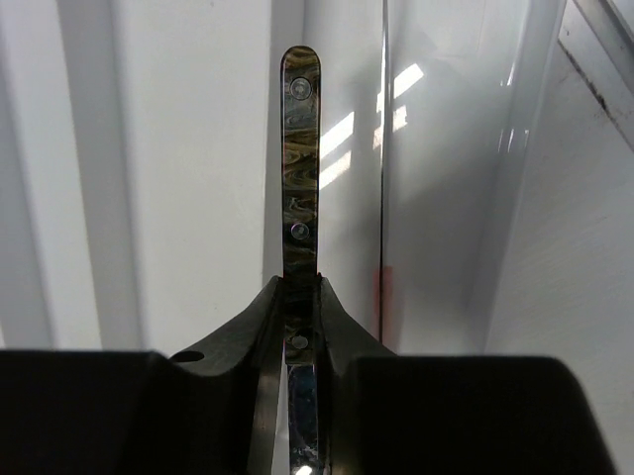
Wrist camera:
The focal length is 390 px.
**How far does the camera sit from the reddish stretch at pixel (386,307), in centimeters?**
approximately 20.1 centimeters

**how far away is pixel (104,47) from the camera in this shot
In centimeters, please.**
approximately 19.5 centimeters

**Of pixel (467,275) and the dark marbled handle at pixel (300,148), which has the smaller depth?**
the dark marbled handle at pixel (300,148)

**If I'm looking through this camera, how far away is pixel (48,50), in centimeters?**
approximately 20.8 centimeters

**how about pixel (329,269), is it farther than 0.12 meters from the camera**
yes

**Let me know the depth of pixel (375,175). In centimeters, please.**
approximately 18.2 centimeters

